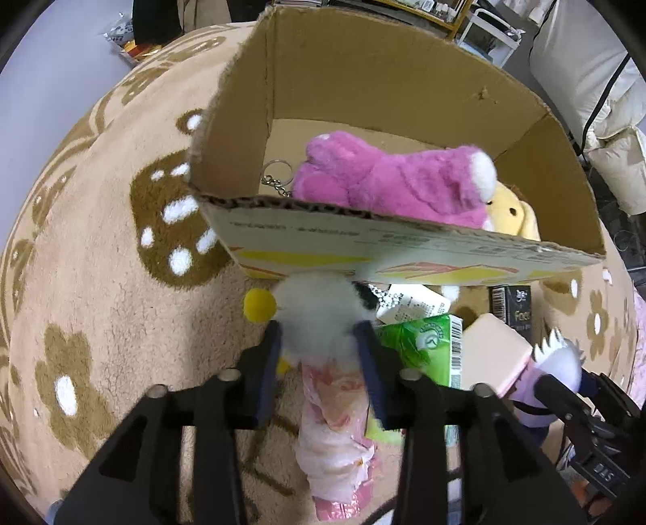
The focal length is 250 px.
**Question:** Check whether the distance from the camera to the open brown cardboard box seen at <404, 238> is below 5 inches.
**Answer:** Yes

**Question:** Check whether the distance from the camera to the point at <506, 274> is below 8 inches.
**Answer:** Yes

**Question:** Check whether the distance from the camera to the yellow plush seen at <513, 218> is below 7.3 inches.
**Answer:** Yes

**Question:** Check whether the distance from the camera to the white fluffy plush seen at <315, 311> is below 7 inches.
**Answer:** Yes

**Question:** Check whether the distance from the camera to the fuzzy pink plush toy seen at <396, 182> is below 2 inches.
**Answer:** No

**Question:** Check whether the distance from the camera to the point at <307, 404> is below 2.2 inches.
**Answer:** No

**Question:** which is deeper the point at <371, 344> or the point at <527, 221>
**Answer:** point at <527, 221>

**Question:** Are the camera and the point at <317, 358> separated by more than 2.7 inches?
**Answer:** Yes

